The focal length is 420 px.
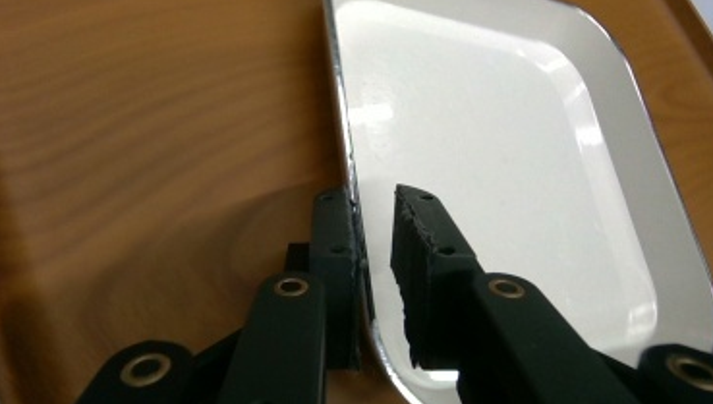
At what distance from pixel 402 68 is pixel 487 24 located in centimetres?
5.3

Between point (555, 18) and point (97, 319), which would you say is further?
point (555, 18)

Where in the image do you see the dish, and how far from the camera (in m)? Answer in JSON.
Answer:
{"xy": [507, 157], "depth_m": 0.168}

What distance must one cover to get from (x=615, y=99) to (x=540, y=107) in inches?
1.45

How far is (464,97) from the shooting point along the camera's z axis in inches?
6.61

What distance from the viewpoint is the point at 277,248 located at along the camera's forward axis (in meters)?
0.117

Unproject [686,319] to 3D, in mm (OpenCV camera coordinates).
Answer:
(122, 43, 160)

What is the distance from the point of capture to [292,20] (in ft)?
0.473

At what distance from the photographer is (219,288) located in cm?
10.7

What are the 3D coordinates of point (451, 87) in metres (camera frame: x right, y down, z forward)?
(0.037, -0.045, 0.166)

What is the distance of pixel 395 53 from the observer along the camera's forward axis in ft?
0.521

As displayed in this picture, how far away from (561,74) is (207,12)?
0.516 ft

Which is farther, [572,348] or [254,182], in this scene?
[254,182]

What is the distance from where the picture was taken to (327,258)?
2.94 inches

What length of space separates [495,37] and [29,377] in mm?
196

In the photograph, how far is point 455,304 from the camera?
3.04 inches

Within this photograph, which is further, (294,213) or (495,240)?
(495,240)

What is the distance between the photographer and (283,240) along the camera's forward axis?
0.389 feet
